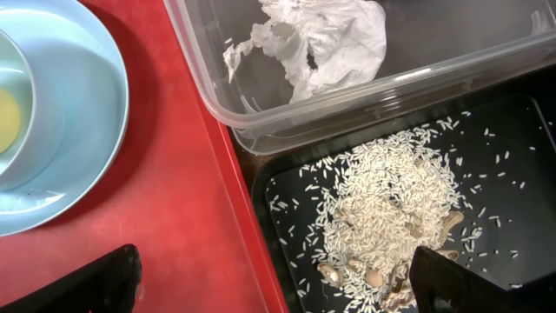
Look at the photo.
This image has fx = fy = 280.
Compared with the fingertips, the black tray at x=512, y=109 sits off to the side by 7.9 inches right.
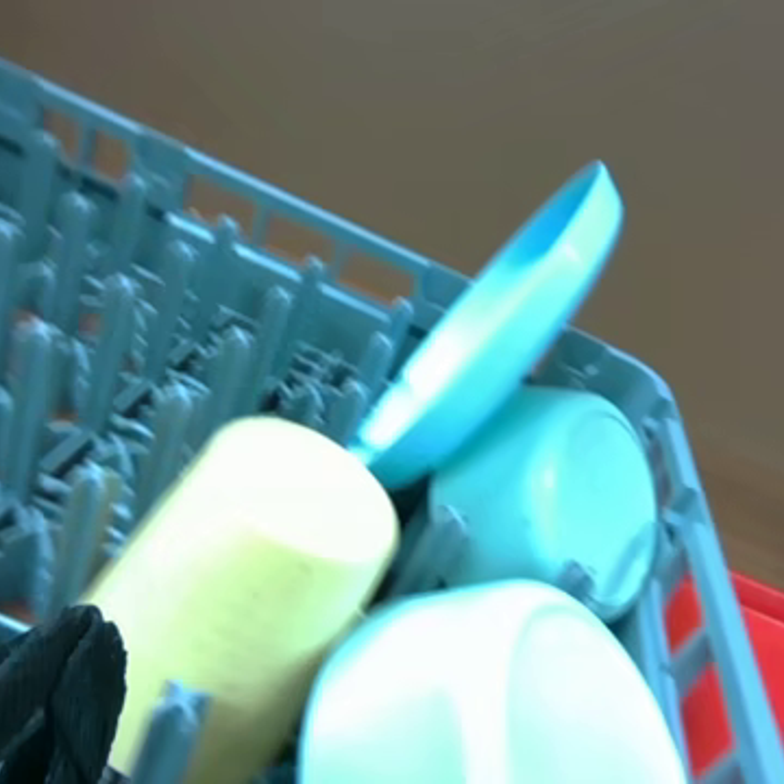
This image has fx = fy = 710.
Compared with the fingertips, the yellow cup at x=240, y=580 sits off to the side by 2.1 inches left.
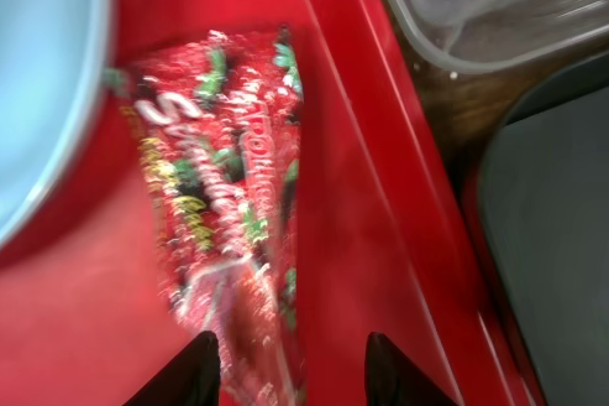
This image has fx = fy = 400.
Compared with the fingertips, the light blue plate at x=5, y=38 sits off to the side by 3.5 inches left.
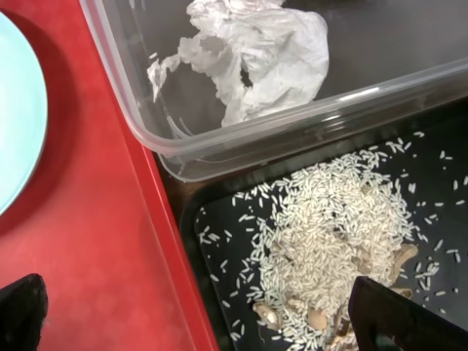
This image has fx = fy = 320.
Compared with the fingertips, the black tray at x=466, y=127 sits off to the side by 8.0 inches right.
